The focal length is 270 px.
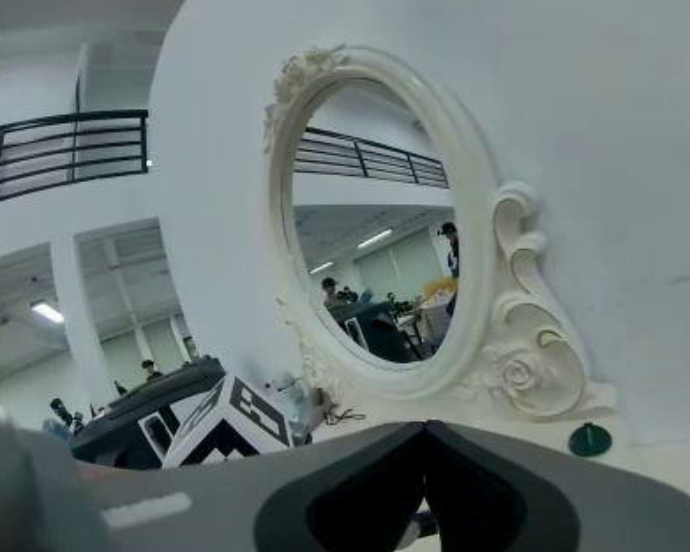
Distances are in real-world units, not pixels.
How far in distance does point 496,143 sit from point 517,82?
0.082 metres

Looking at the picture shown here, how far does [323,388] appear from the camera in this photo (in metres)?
0.670

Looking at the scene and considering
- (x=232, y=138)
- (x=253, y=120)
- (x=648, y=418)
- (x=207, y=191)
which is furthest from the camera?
(x=207, y=191)

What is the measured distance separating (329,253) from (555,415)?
542mm

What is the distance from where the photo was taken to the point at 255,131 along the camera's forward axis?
0.677 metres

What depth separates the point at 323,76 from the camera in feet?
1.459

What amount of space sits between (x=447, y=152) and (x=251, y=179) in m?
0.575

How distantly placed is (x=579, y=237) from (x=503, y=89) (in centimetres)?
20.3

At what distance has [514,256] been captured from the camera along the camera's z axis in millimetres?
269

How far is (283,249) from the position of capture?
682 mm

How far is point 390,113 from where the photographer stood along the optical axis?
1.336 feet

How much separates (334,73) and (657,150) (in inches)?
19.38

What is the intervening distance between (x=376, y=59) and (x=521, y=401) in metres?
0.554

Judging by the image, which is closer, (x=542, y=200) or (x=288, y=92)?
(x=542, y=200)

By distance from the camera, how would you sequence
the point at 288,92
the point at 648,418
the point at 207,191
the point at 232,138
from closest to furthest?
the point at 648,418
the point at 288,92
the point at 232,138
the point at 207,191

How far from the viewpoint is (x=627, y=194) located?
0.175 meters

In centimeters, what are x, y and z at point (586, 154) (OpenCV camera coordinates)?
(24.8, -14.2, 19.9)

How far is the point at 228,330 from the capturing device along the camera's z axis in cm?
118.3

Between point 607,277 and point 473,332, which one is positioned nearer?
point 607,277

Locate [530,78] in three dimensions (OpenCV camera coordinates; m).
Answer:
(0.195, -0.240, 0.223)

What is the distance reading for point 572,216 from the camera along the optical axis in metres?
0.225

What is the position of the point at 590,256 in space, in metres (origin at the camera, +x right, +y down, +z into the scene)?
(0.270, -0.028, 0.217)

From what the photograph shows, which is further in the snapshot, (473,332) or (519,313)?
(473,332)
